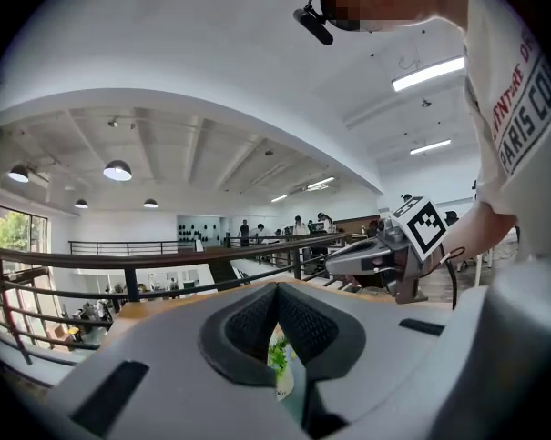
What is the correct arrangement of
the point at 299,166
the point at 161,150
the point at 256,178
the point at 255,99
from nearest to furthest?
the point at 255,99
the point at 161,150
the point at 299,166
the point at 256,178

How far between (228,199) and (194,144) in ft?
11.708

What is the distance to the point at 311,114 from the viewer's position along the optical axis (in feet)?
5.938

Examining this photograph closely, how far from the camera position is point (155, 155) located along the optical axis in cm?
341.3

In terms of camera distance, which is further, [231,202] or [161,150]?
[231,202]

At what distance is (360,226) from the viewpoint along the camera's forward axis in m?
5.059

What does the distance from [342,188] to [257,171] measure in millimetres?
3814

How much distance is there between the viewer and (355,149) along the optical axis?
2865 millimetres

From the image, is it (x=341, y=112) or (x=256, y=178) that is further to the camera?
(x=256, y=178)

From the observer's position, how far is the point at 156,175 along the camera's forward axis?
4.371 meters

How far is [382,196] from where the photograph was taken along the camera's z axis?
14.159 ft

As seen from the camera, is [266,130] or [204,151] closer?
[266,130]

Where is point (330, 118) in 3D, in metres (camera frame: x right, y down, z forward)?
(1.085, -2.021, 2.240)

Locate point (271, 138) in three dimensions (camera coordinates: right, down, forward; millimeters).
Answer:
(-44, -935, 1432)

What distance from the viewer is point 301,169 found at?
5.164 metres

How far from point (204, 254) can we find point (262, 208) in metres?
6.154

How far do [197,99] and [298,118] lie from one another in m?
1.268

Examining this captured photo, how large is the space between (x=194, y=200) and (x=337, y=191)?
6622 millimetres

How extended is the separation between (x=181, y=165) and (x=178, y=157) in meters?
0.493

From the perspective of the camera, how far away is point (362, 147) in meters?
3.264

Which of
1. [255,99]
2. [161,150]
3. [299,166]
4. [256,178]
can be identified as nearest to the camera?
[255,99]

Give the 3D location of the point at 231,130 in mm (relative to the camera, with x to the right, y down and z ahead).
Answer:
(-1140, -2320, 3089)

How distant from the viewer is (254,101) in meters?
1.141
